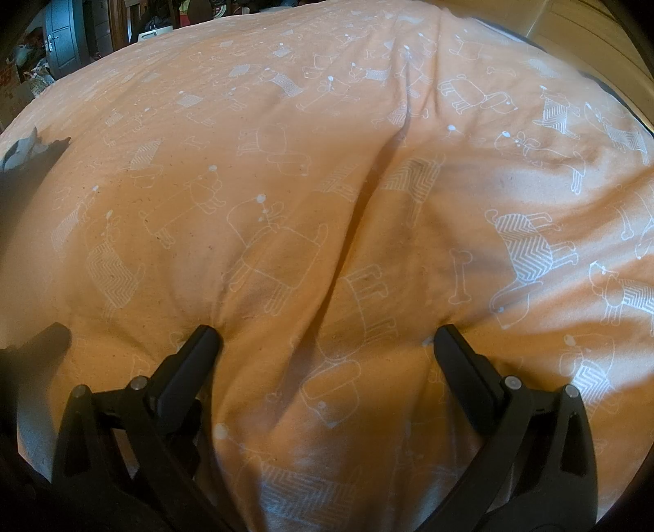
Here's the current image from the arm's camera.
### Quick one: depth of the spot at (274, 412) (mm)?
about 82 mm

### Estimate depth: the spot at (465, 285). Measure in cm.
about 10 cm

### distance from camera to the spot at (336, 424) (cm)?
about 8 cm

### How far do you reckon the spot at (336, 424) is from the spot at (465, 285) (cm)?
about 8 cm

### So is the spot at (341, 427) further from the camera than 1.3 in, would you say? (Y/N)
Y

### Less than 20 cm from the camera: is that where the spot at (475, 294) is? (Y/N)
Y

